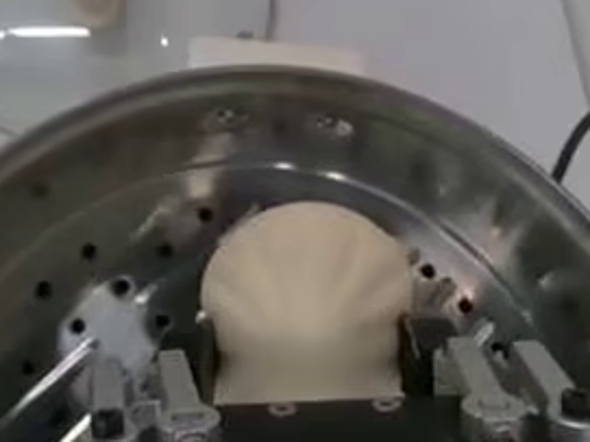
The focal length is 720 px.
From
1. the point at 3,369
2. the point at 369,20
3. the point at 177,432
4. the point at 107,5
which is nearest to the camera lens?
the point at 177,432

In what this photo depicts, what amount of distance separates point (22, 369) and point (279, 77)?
0.155 meters

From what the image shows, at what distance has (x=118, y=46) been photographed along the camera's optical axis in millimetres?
516

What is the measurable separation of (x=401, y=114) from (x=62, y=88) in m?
0.303

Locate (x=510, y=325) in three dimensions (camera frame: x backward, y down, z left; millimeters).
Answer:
(-313, 44, -92)

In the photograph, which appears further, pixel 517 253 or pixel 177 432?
pixel 517 253

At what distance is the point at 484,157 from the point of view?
0.939 feet

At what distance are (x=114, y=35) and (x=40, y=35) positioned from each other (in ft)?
0.175

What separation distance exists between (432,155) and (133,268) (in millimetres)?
136

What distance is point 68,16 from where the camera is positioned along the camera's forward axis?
1.704 ft

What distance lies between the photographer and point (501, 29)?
600 mm

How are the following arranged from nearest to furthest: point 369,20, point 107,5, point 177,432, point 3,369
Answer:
point 177,432, point 3,369, point 107,5, point 369,20

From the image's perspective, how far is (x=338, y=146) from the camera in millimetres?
309

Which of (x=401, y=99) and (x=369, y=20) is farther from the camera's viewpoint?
(x=369, y=20)

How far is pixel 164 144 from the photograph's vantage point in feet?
0.960

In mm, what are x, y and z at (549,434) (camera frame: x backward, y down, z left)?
(-157, 45, -54)

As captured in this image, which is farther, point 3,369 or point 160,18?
point 160,18

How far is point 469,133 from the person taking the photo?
288 millimetres

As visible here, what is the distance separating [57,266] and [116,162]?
5.1 centimetres

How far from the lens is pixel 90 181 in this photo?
0.285 metres

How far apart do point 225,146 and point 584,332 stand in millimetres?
164

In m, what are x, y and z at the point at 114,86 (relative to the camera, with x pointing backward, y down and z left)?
(-0.505, -0.097, 0.130)

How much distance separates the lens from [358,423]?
16.1 cm
